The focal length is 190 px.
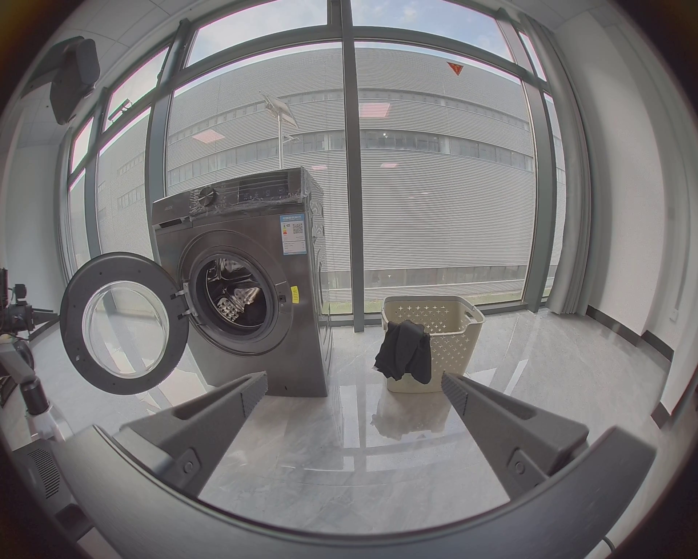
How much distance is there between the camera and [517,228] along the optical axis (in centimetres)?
112.9

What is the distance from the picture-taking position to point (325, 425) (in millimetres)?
589

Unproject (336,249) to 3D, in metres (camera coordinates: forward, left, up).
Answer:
(1.156, 0.084, 0.185)

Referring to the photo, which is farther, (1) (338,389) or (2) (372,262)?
(2) (372,262)

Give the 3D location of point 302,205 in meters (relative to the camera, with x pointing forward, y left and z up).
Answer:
(0.477, 0.127, 0.197)

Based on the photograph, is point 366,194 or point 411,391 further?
point 366,194

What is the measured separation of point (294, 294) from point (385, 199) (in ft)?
2.799

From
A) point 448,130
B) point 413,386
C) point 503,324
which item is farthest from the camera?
point 503,324

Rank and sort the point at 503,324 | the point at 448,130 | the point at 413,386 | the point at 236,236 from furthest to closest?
the point at 503,324, the point at 448,130, the point at 413,386, the point at 236,236

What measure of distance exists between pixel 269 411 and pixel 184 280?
1.980ft

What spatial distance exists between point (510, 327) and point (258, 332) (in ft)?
5.039

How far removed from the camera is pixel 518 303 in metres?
1.283

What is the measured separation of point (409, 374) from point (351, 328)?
61.7 centimetres

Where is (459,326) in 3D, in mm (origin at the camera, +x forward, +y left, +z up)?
(780, -502, -217)

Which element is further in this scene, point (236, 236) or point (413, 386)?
point (413, 386)

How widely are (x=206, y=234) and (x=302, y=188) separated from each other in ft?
1.130

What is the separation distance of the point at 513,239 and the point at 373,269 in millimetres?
1136

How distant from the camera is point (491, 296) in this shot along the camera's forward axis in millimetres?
1320

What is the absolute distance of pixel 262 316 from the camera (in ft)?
2.453

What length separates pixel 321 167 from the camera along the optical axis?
3.352 feet

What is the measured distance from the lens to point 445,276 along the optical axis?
1.262m

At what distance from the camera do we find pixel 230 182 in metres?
0.451

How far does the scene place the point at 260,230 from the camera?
0.492 metres
